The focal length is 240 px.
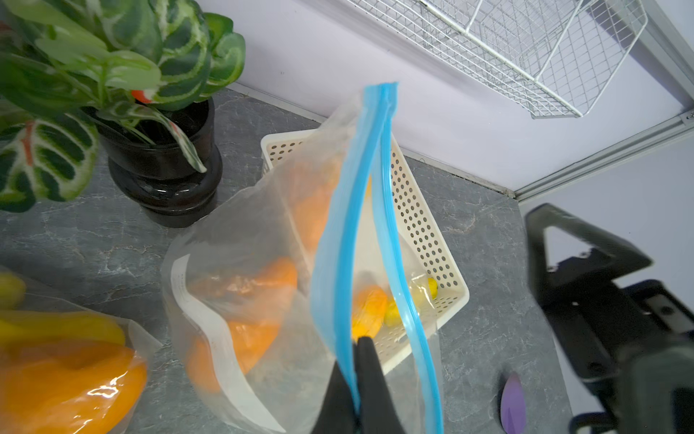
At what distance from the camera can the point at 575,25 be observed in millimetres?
378

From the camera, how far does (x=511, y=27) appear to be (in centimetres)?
37.7

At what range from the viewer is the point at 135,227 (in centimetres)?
31.6

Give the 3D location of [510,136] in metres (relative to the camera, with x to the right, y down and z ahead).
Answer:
(0.394, -0.177, 0.598)

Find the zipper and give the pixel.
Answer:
(343, 240)

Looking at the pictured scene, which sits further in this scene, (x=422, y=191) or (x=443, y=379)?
(x=422, y=191)

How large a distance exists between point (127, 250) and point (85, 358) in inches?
5.50

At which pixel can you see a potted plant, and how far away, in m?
(164, 161), 0.209 m

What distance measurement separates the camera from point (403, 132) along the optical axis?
588 mm

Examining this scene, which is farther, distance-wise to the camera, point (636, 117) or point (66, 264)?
point (636, 117)

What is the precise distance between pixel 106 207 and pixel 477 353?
65.6 cm

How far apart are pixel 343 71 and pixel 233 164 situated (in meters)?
0.256

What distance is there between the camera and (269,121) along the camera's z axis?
18.25 inches

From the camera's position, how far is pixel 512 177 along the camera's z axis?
749 mm

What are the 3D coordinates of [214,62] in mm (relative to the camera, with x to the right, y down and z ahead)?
(-90, -94, 162)

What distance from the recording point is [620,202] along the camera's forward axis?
60.2cm

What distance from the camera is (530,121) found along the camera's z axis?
0.556 metres

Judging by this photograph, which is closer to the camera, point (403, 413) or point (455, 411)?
point (403, 413)
